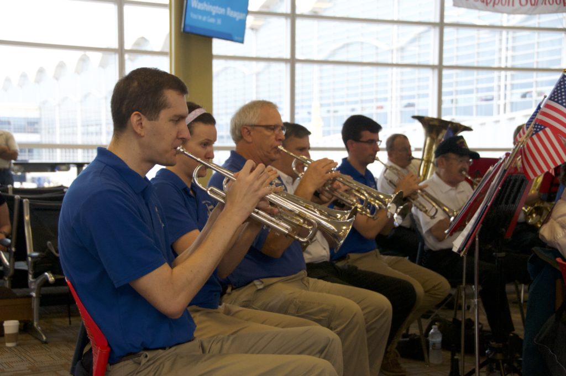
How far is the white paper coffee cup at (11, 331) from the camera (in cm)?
455.5
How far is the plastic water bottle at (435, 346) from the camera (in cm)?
428.1
